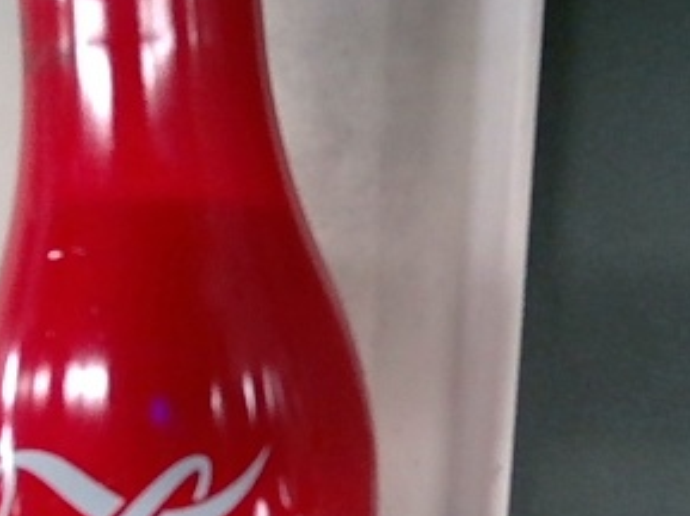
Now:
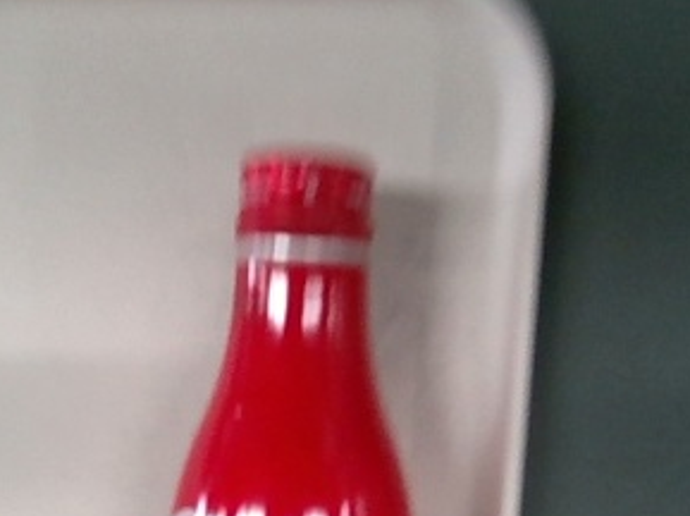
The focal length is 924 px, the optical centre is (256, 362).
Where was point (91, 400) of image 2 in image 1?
out of view
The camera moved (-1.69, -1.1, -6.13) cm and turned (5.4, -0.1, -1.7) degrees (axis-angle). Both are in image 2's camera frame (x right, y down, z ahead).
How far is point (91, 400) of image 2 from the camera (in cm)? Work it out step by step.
Match in image 1: out of view, so can't triangulate
Estimated depth ≈ 23.4 cm
